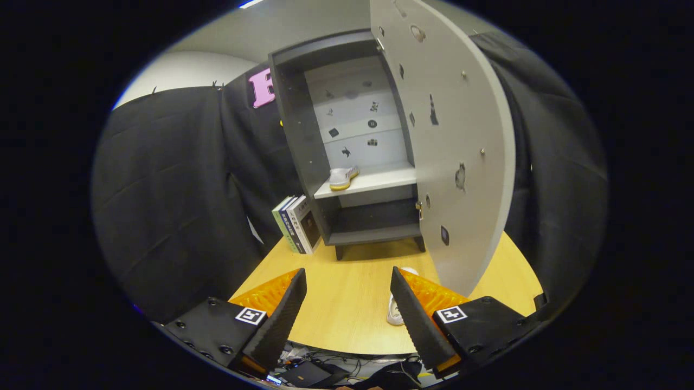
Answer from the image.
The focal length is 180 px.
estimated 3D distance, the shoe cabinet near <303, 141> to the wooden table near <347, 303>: 61.7 cm
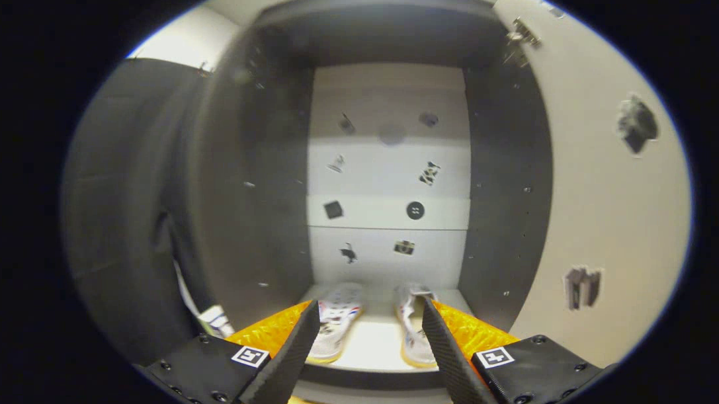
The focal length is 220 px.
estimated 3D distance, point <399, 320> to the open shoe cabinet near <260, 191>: 32.3 cm
